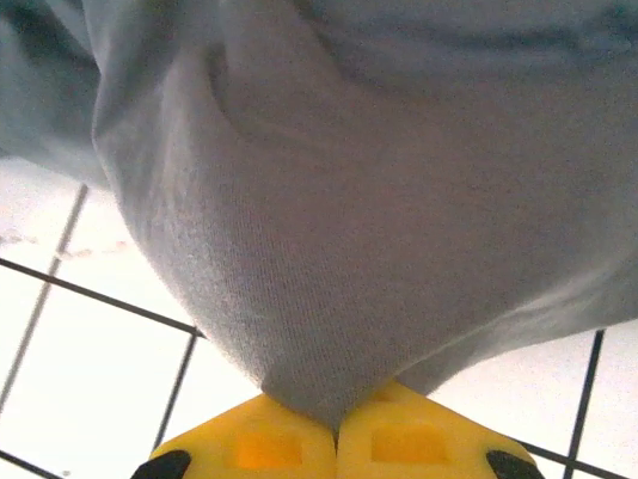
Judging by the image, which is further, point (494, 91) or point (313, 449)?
point (494, 91)

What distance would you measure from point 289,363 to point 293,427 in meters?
0.017

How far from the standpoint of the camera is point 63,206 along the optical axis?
29.1 centimetres

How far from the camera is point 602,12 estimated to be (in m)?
0.240

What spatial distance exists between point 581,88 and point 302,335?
8.44 inches

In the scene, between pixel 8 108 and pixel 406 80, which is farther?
pixel 8 108

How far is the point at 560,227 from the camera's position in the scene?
188 millimetres

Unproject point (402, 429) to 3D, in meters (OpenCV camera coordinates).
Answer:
(0.012, 0.028, 0.071)

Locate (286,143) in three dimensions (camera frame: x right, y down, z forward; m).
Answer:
(-0.014, -0.041, 0.203)

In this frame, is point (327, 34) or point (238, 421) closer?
point (238, 421)

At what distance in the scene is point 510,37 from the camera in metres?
0.247

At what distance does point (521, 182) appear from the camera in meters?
0.200

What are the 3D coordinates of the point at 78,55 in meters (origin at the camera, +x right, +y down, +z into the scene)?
(-0.143, -0.110, 0.278)

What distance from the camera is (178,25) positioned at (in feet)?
0.752

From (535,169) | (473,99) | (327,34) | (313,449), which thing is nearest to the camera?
(313,449)

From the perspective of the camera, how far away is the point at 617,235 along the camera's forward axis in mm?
199

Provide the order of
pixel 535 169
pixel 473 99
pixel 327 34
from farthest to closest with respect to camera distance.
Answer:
pixel 327 34 → pixel 473 99 → pixel 535 169

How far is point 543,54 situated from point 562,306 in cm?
13.2

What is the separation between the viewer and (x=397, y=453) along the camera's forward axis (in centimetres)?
7.2

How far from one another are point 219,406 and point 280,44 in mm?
190

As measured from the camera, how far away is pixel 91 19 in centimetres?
23.6

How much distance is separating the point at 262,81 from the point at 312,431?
0.599 feet
